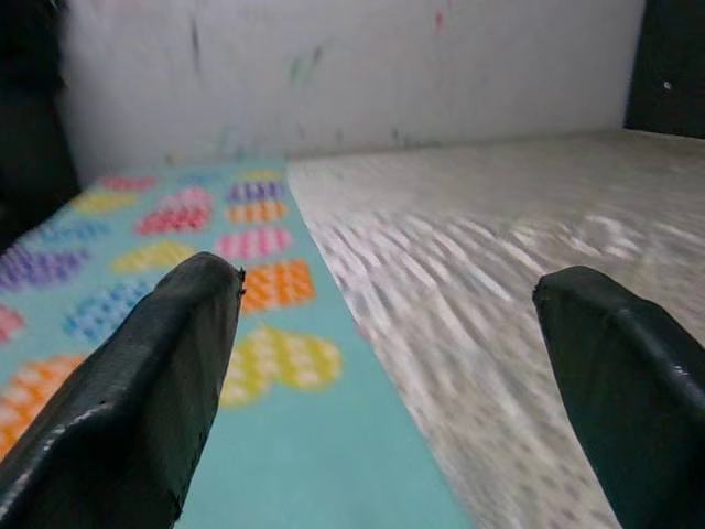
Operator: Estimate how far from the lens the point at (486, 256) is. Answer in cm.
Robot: About 60.7 centimeters from the camera.
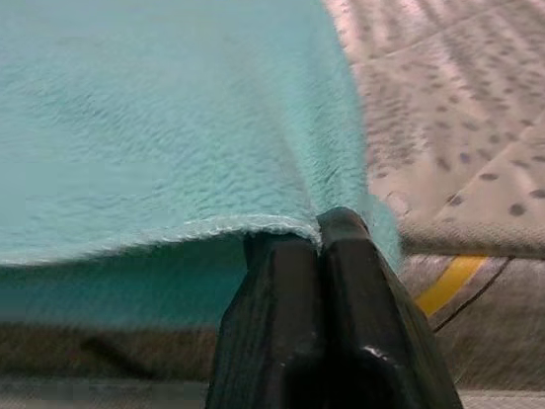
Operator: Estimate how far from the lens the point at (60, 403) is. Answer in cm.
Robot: About 14.5 centimeters from the camera.
